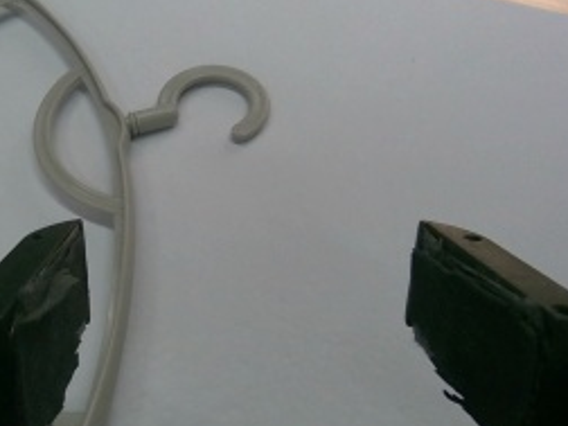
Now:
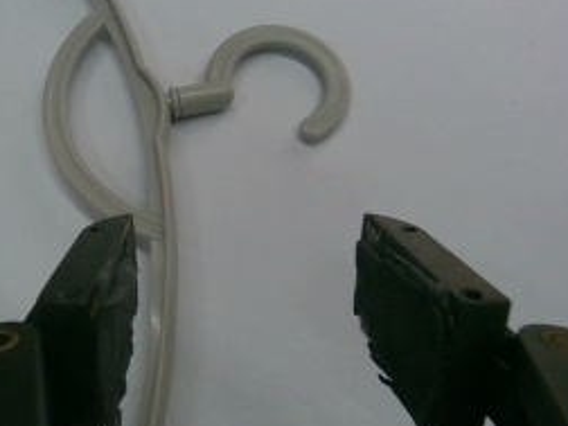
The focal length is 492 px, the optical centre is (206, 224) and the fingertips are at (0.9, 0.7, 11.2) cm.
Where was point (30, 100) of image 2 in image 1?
[24, 135]
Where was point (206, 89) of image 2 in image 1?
[156, 110]
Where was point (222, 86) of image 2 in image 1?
[168, 108]
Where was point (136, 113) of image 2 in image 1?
[105, 135]
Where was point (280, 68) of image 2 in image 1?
[215, 95]
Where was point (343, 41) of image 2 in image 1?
[261, 70]
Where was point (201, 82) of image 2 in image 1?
[153, 107]
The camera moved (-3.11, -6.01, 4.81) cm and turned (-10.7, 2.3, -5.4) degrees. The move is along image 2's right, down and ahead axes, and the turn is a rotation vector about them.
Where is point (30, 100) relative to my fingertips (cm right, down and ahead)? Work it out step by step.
Same point in image 1: (24, 135)
Lens distortion: small
Without the rotation = (24, 135) rotated by (10.7, -2.3, 5.4) degrees = (4, 14)
Shift in y = 14 - 100 = -86 px
Pixels from centre = 14 - 224 = -210 px
Depth = (focal length × move down - pixels from centre × move ahead) / shift = (492 × (-6.01) - (-210) × 4.81) / (-86) = (-2956.92 - (-1010.1)) / (-86) = -1946.82 / (-86) = 22.6 cm
Right of the camera = (x - centre x) × depth / focal length = (30 - 206) × 22.6 / 492 = -8.1 cm
Down from the camera = (y - centre y) × depth / focal length = (100 - 224) × 22.6 / 492 = -5.7 cm
From the fingertips = (right, down, depth) - fingertips = (-8.1, -5.7, 22.6) - (0.9, 0.7, 11.2) = (-9.0, -6.4, 11.4) cm
If I closed now, would that point be between the fingertips? no
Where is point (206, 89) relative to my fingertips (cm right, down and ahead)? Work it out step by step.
Same point in image 1: (156, 110)
Lens distortion: small
Without the rotation = (156, 110) rotated by (10.7, -2.3, 5.4) degrees = (148, 1)
Shift in y = 1 - 89 = -88 px
Pixels from centre = 1 - 224 = -223 px
Depth = (focal length × move down - pixels from centre × move ahead) / shift = (492 × (-6.01) - (-223) × 4.81) / (-88) = (-2956.92 - (-1072.63)) / (-88) = -1884.29 / (-88) = 21.4 cm
Right of the camera = (x - centre x) × depth / focal length = (206 - 206) × 21.4 / 492 = 0.0 cm
Down from the camera = (y - centre y) × depth / focal length = (89 - 224) × 21.4 / 492 = -5.9 cm
From the fingertips = (right, down, depth) - fingertips = (0.0, -5.9, 21.4) - (0.9, 0.7, 11.2) = (-0.9, -6.6, 10.2) cm
If I closed now, would that point be between the fingertips? no
